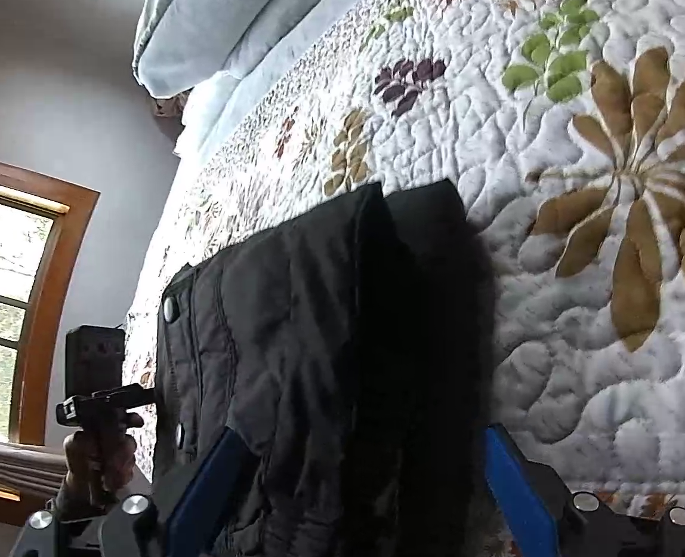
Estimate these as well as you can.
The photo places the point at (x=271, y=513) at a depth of 12.5 cm.
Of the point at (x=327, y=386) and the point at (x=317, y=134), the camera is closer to the point at (x=327, y=386).
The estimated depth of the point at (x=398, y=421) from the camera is 12.0 cm.
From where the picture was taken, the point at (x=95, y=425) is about 32.9 cm away.
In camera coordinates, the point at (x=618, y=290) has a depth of 10.0 cm.
